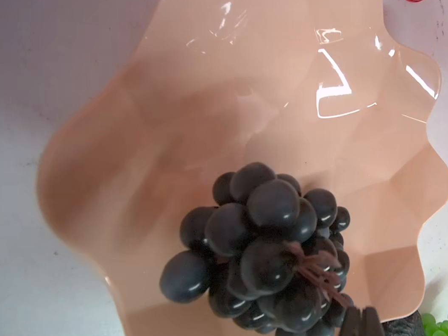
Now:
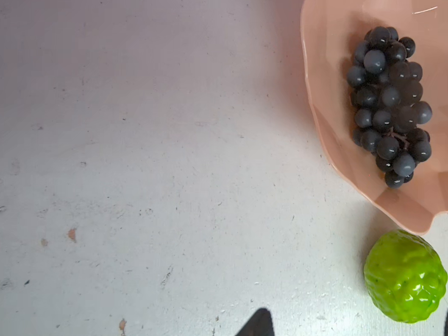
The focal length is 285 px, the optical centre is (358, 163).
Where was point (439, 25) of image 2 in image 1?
[359, 60]
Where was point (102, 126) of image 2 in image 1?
out of view
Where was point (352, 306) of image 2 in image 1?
out of view
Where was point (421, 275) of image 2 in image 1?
out of view
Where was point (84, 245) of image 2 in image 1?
out of view
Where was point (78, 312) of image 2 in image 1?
out of view
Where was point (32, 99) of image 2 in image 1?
out of view
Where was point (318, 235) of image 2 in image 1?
out of view
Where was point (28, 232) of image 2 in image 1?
out of view
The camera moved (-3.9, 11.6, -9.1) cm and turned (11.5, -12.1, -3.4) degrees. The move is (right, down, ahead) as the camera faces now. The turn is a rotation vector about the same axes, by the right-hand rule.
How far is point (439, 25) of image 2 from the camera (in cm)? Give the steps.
In image 1: (359, 60)
Lens distortion: small, but non-square pixels can throw off triangulation
Depth by eye ≈ 31.9 cm
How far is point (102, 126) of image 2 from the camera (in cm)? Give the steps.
In image 1: out of view, so can't triangulate
Depth by eye ≈ 18.6 cm
